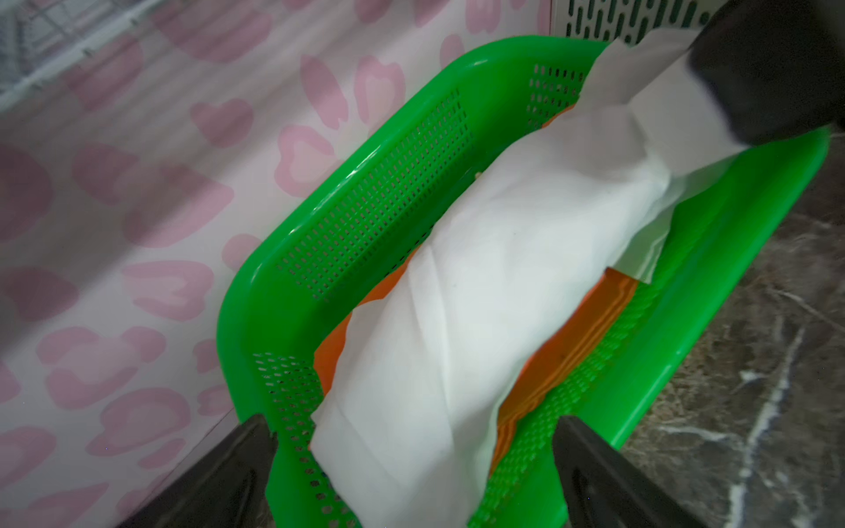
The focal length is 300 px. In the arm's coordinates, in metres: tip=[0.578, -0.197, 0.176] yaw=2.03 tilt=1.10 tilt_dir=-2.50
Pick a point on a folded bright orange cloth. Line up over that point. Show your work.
Folded bright orange cloth: at (585, 329)
Going straight down, the gripper lands at: (450, 442)
Gap right in the image ≈ 0.078 m
Gap up in the image ≈ 0.062 m
Image right, in the arm's axes = (cos(yaw), sin(yaw)) = (cos(2.03), sin(2.03)) = (-0.443, 0.896)
Image up, in the arm's axes = (-sin(yaw), cos(yaw)) = (-0.896, -0.443)
Move = gap right × image right + gap up × image up = 0.078 × (-0.443, 0.896) + 0.062 × (-0.896, -0.443) = (-0.090, 0.042) m
New position = tip + move = (0.578, -0.197) + (-0.090, 0.042) = (0.488, -0.155) m
Distance to move = √((-0.090)² + 0.042²) = 0.099 m
Already lined up (within 0.02 m)? 0.099 ≥ 0.02, so no
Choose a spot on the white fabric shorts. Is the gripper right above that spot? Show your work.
White fabric shorts: at (502, 275)
Going straight down, the gripper lands at: (450, 442)
Gap right in the image ≈ 0.035 m
Gap up in the image ≈ 0.066 m
Image right, in the arm's axes = (cos(yaw), sin(yaw)) = (cos(2.03), sin(2.03)) = (-0.443, 0.896)
Image up, in the arm's axes = (-sin(yaw), cos(yaw)) = (-0.896, -0.443)
Move = gap right × image right + gap up × image up = 0.035 × (-0.443, 0.896) + 0.066 × (-0.896, -0.443) = (-0.075, 0.002) m
New position = tip + move = (0.578, -0.197) + (-0.075, 0.002) = (0.503, -0.195) m
Distance to move = √((-0.075)² + 0.002²) = 0.075 m
Lined up (within 0.02 m)? 0.075 ≥ 0.02, so no
